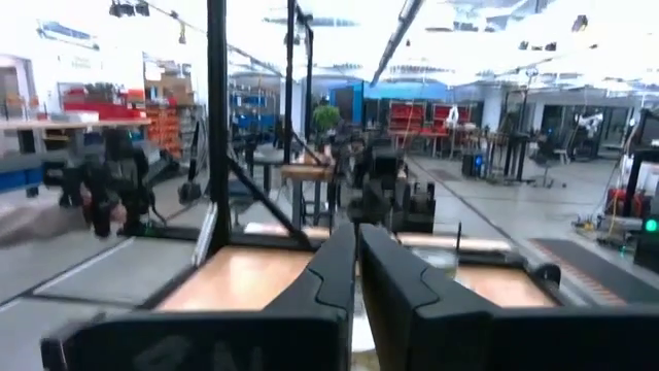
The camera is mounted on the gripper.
**Can you tell me whether pixel column 228, row 281 or pixel column 488, row 143 is closer to the camera?**
pixel column 228, row 281

**Would you say pixel column 516, row 39 sits under 6 feet away from the camera? Answer yes or no.**
no

**Which one is farther, camera-wise: pixel column 440, row 196 or pixel column 358, row 23?**
pixel column 440, row 196

**Which is nearer to us in this shot, pixel column 534, row 108 or pixel column 657, row 301?**
pixel column 657, row 301

